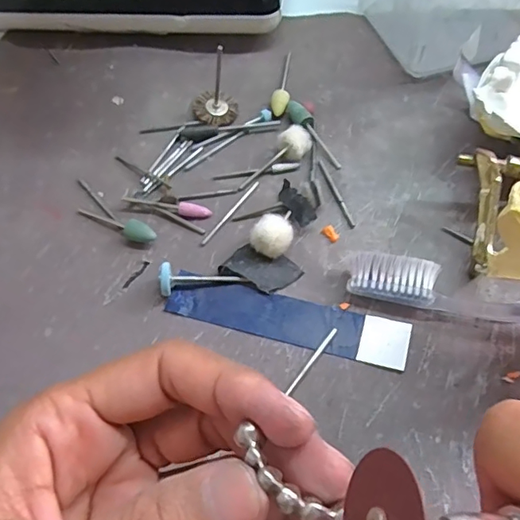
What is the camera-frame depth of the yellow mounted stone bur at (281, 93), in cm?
28.7
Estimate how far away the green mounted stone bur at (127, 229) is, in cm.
24.6
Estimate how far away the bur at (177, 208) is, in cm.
24.9
